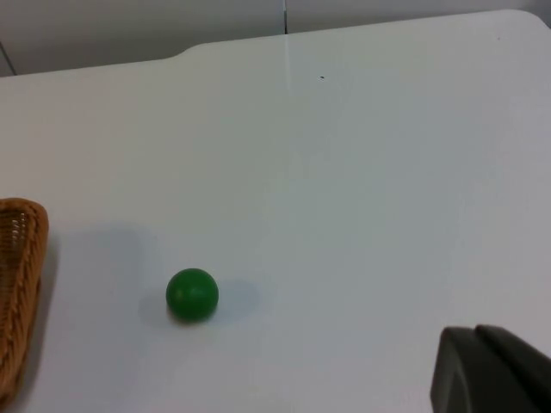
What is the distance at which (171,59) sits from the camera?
724 millimetres

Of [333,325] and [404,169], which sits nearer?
[333,325]

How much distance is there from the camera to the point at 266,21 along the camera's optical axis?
76.5 cm

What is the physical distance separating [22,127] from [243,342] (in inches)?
16.18

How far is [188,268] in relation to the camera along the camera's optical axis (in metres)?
0.484

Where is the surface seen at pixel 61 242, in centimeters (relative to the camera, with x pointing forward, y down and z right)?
(51.5, 2.0, -20.7)

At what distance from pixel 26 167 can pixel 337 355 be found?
40.9cm

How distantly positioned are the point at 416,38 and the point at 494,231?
1.128 ft

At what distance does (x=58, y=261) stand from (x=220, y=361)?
19.4 cm

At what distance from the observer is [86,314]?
0.459m

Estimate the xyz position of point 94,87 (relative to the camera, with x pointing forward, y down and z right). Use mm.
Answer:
(691, -176, -235)

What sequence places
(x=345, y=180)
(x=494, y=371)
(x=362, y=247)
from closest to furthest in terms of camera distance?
(x=494, y=371)
(x=362, y=247)
(x=345, y=180)

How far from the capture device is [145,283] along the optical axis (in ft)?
1.562

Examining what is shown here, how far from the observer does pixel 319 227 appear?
50.5 centimetres

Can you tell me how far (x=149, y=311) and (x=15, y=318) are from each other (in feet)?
0.340

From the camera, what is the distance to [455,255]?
1.550 feet

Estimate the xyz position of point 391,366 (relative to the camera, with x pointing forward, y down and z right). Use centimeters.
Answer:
(40.8, 11.2, 9.0)

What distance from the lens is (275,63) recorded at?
70.1cm

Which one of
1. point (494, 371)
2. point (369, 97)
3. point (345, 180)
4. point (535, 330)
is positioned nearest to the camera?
point (494, 371)

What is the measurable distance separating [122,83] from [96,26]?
117 millimetres

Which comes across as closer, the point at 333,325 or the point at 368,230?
the point at 333,325

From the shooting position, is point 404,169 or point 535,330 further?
point 404,169

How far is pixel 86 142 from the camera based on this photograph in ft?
2.020
